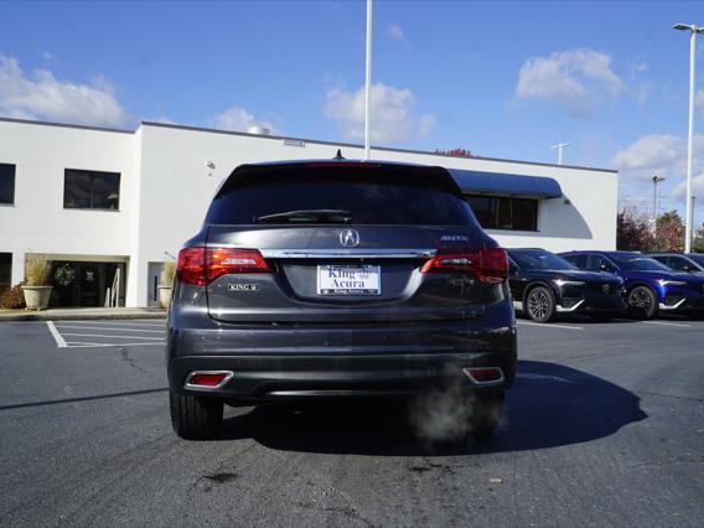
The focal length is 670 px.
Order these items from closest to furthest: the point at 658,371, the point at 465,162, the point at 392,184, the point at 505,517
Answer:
the point at 505,517, the point at 392,184, the point at 658,371, the point at 465,162

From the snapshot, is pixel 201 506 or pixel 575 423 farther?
pixel 575 423

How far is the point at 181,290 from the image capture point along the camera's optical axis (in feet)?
12.3

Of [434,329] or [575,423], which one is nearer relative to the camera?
[434,329]

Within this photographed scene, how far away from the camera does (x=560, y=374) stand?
23.3 feet

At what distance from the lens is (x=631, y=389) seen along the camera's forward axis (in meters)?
6.34

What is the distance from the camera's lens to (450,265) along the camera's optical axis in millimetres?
3666

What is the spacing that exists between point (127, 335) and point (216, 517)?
374 inches

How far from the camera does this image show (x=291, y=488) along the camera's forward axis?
3.49 metres

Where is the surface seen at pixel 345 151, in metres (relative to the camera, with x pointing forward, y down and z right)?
(25.09, -4.19, -0.25)

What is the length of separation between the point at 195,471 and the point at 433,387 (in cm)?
141

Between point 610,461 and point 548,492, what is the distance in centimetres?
78

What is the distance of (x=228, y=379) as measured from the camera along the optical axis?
11.7 feet

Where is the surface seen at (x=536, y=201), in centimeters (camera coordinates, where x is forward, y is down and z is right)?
(2859, -266, 783)

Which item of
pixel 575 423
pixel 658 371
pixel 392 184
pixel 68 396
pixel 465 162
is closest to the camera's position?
pixel 392 184

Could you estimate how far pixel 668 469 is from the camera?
12.8ft

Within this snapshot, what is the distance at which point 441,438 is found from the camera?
14.5 feet

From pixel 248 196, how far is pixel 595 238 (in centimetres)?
2775

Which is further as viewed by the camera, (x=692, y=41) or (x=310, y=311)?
(x=692, y=41)

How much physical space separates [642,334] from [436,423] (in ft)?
27.5

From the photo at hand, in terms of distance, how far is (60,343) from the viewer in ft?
33.7

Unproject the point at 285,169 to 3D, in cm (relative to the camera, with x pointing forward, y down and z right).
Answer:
(403, -57, -40)

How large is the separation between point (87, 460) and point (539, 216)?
86.8ft
